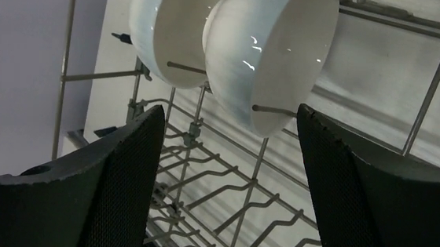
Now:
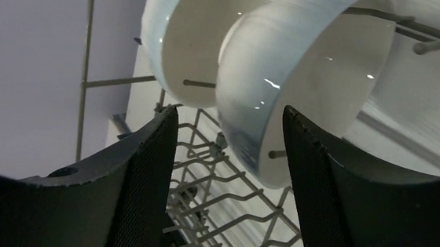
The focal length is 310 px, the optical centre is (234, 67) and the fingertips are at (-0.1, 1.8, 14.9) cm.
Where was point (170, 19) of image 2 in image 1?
[160, 6]
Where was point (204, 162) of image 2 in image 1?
[178, 150]
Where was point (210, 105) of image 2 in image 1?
[190, 86]
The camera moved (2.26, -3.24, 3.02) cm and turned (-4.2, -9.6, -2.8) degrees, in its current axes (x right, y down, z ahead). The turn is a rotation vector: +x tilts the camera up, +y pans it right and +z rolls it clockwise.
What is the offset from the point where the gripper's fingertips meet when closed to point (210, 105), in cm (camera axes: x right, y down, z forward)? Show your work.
Match in image 1: (190, 86)
Lens distortion: small
Corrected for the turn = (190, 86) rotated by (4.2, 9.6, 2.8) degrees = (242, 62)
Disparity in y = 62 - 105 = -43 px
Pixels from centre = 62 - 67 = -5 px
Depth = (focal length · move down - pixels from centre · move ahead) / disparity = (310 · (-3.24) - (-5) · 3.02) / (-43) = (-1004.4 - (-15.1)) / (-43) = -989.3 / (-43) = 23.0 cm
Right of the camera = (x - centre x) · depth / focal length = (210 - 234) · 23.0 / 310 = -1.8 cm
Down from the camera = (y - centre y) · depth / focal length = (105 - 67) · 23.0 / 310 = 2.8 cm
From the fingertips = (right, down, depth) - fingertips = (-1.8, 2.8, 23.0) - (-0.1, 1.8, 14.9) = (-1.7, 1.0, 8.1) cm
Would closing now pinch that exact spot? no
